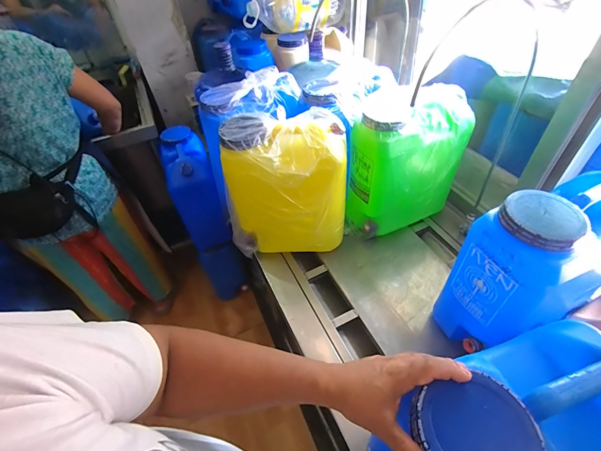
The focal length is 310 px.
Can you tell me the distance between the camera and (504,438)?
312 millimetres

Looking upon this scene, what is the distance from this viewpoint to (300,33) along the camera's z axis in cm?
138.1

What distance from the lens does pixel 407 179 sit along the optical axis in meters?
0.896

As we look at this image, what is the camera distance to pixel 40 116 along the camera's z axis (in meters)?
0.929

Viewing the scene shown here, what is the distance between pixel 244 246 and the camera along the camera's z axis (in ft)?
3.455

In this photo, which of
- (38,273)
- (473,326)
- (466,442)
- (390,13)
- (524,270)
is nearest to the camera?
(466,442)

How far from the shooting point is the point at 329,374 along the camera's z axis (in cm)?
37.1

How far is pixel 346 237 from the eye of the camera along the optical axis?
107.8 centimetres

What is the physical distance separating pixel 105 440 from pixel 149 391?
105 mm

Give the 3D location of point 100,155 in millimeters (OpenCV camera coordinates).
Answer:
(-815, -286, 1265)

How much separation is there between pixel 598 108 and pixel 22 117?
1467 millimetres

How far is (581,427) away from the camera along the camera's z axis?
0.344 metres

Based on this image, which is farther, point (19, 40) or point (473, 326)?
point (19, 40)

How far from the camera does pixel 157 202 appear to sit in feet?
5.130

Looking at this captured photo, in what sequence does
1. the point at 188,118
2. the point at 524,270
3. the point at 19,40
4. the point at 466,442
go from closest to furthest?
the point at 466,442 < the point at 524,270 < the point at 19,40 < the point at 188,118

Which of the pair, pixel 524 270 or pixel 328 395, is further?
pixel 524 270

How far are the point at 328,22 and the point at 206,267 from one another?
1.306 metres

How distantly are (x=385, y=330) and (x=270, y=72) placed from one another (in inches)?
34.00

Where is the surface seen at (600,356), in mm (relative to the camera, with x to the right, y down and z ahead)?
(360, 156, 372)

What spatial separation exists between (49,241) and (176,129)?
0.620m

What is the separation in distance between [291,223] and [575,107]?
0.725 m

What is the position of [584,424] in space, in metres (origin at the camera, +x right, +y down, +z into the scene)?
(0.315, 0.221, 0.345)

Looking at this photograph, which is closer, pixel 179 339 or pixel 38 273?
pixel 179 339
